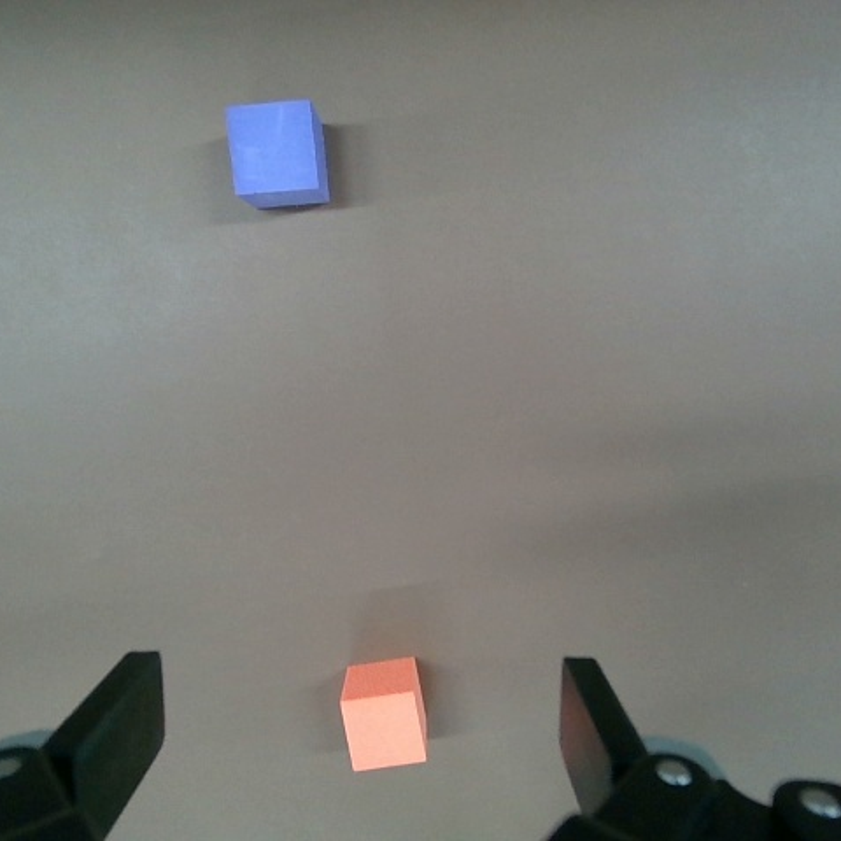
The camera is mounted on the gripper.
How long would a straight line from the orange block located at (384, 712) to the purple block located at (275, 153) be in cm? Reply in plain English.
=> Straight line: 43.3 cm.
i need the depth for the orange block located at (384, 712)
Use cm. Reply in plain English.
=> 54.3 cm from the camera.
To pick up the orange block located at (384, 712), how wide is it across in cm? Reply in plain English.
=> Around 6.8 cm, I'd say.
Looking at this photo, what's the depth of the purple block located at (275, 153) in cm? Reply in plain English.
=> Somewhere near 47.1 cm.
